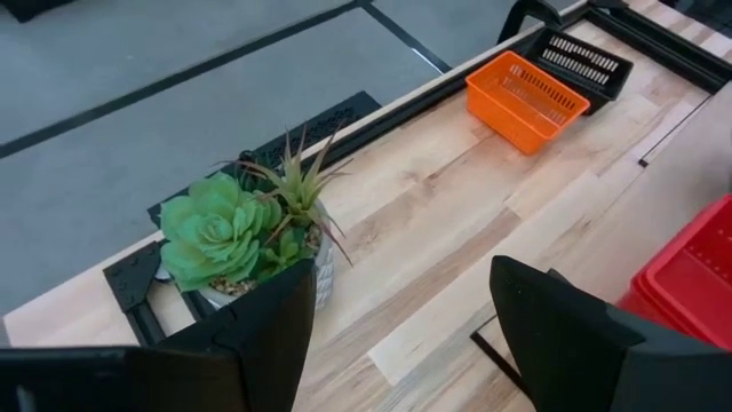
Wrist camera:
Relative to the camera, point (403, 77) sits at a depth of 185.9 centimetres.
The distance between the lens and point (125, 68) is 178.2 centimetres.
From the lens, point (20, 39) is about 183.6 centimetres away.
